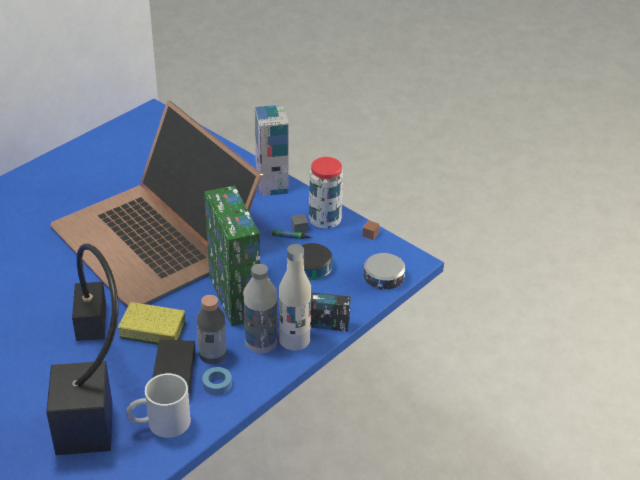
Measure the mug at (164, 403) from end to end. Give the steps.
True span ≈ 10.5 cm
Edge pixels: (151, 430), (179, 376)
Span in the image = √((179 - 151)² + (430 - 376)²) = 61 px
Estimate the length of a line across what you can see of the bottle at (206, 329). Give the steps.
True span ≈ 5.2 cm
Edge pixels: (197, 330), (225, 328)
Span in the image = √((225 - 197)² + (330 - 328)²) = 28 px
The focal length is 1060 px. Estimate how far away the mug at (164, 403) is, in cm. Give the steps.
Distance from the camera = focal length × true span / span in the image = 1060 × 10.5 / 61 = 182.5 cm
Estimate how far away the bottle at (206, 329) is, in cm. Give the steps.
Distance from the camera = focal length × true span / span in the image = 1060 × 5.2 / 28 = 196.9 cm
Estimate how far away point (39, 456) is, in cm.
184.2
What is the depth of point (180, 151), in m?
2.323
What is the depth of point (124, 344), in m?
2.055
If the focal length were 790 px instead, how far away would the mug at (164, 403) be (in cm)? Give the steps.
Distance from the camera = focal length × true span / span in the image = 790 × 10.5 / 61 = 136.0 cm
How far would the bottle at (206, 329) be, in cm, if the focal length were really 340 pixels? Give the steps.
Distance from the camera = focal length × true span / span in the image = 340 × 5.2 / 28 = 63.1 cm
